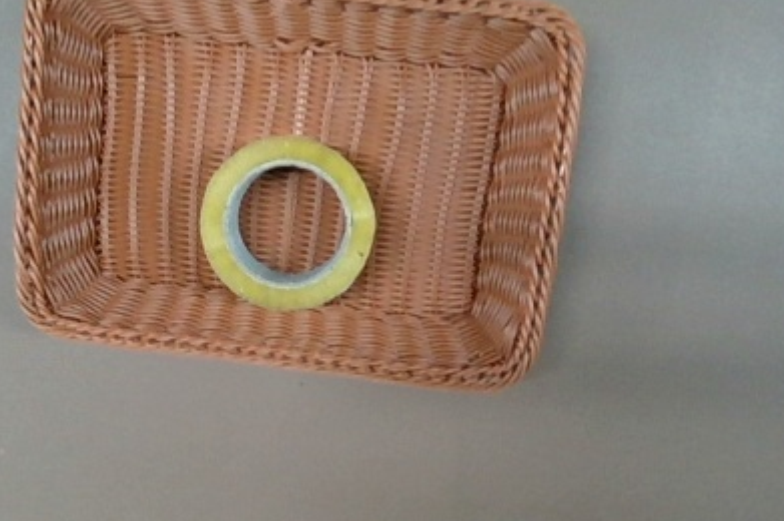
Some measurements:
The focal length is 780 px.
> If someone claimed the tape is smaller than the orange wicker basket near <165, 61>, would they be in error?
No
> Suppose the tape moved straight down the image without any sideways drift. Would it end up in the left half of the frame?
Yes
> If this image were displayed normally, would the tape show up on the right or left half?
Left
